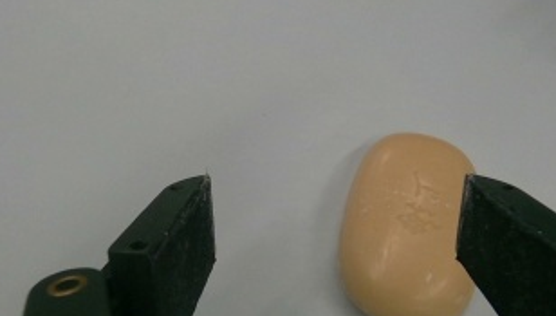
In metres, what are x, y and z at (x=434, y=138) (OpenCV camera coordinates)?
(0.074, -0.009, 0.183)

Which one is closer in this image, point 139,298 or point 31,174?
point 139,298

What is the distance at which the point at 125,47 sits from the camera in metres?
0.257

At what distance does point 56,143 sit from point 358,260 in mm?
167

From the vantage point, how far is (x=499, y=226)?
0.260ft

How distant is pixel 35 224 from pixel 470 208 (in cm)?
18.3

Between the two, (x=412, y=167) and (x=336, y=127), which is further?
(x=336, y=127)

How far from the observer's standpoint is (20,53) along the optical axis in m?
0.255

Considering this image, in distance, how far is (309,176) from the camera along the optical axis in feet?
0.646

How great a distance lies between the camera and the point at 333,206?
18.6cm

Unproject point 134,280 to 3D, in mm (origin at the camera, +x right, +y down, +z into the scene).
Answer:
(-25, 21, 68)

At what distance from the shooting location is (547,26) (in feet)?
0.884

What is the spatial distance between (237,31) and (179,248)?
0.215 m

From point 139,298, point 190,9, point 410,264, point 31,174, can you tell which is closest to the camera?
point 139,298

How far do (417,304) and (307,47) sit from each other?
0.173 meters

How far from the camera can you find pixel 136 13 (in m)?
0.279

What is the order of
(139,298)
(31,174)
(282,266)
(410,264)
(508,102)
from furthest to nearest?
1. (508,102)
2. (31,174)
3. (282,266)
4. (410,264)
5. (139,298)

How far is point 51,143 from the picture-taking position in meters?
0.211

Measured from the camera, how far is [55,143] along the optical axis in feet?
0.693

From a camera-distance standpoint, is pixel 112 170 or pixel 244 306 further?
pixel 112 170

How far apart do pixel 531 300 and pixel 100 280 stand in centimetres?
7.8

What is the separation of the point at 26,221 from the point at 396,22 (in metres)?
0.249

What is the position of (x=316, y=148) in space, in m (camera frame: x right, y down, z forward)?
(0.021, -0.005, 0.207)
